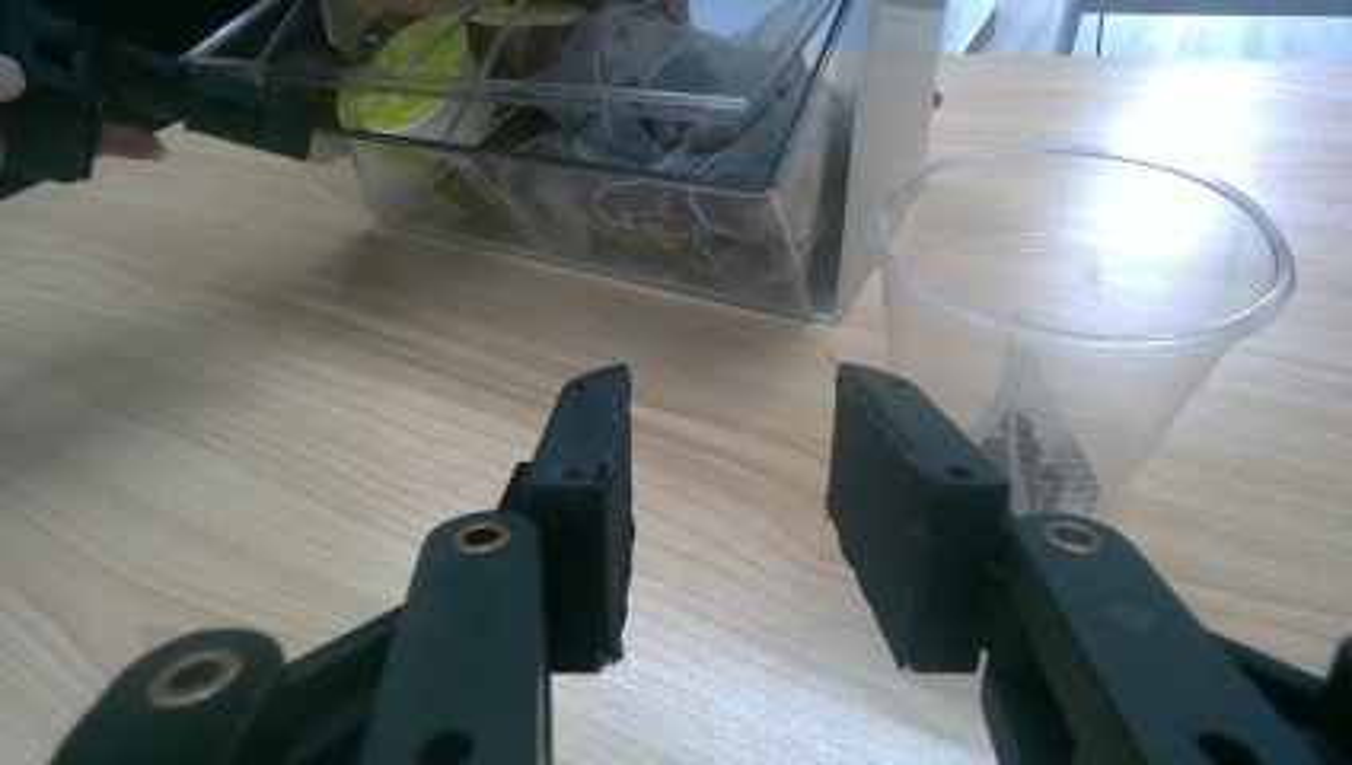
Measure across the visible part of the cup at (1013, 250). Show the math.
Actual size ≈ 7.0 cm
Edges: (921, 170), (1185, 400)
Size in pixels = √((1185 − 921)² + (400 − 170)²) = 350 px
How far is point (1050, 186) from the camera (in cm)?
15.5
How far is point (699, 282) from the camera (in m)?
0.275
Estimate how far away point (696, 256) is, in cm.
25.4
